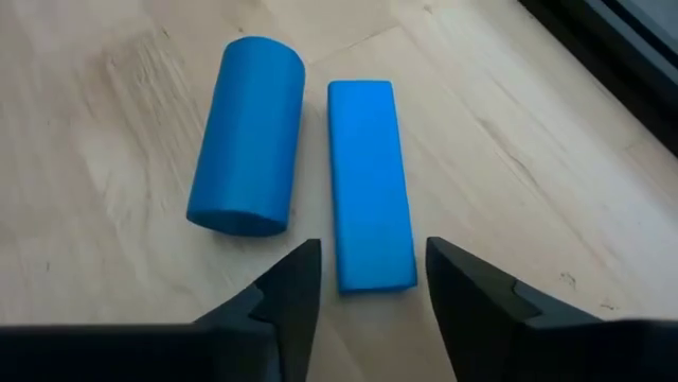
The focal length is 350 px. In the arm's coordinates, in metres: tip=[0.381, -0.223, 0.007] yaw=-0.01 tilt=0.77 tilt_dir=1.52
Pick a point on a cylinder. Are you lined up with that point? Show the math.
Cylinder: at (247, 134)
Going straight down, the gripper lands at: (375, 250)
Offset right in the picture: about -0.040 m
Offset up in the picture: about 0.030 m
Picture right, in the arm's axes = (cos(yaw), sin(yaw)) = (cos(-0.01), sin(-0.01)) = (1.000, -0.010)
Picture up, in the arm's axes = (-sin(yaw), cos(yaw)) = (0.010, 1.000)
Move = offset right * picture right + offset up * picture up = -0.040 * (1.000, -0.010) + 0.030 * (0.010, 1.000) = (-0.040, 0.030) m
Goal = tip + move = (0.381, -0.223) + (-0.040, 0.030) = (0.341, -0.193) m
Length of the move = sqrt((-0.040)^2 + 0.030^2) = 0.050 m
Lined up (within 0.02 m)? 0.050 >= 0.02, so no
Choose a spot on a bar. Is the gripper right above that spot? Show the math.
Bar: at (370, 183)
Going straight down, the gripper lands at: (375, 250)
Offset right in the picture: about -0.002 m
Offset up in the picture: about 0.021 m
Picture right, in the arm's axes = (cos(yaw), sin(yaw)) = (cos(-0.01), sin(-0.01)) = (1.000, -0.010)
Picture up, in the arm's axes = (-sin(yaw), cos(yaw)) = (0.010, 1.000)
Move = offset right * picture right + offset up * picture up = -0.002 * (1.000, -0.010) + 0.021 * (0.010, 1.000) = (-0.002, 0.021) m
Goal = tip + move = (0.381, -0.223) + (-0.002, 0.021) = (0.379, -0.202) m
Length of the move = sqrt((-0.002)^2 + 0.021^2) = 0.021 m
Lined up (within 0.02 m)? 0.021 >= 0.02, so no
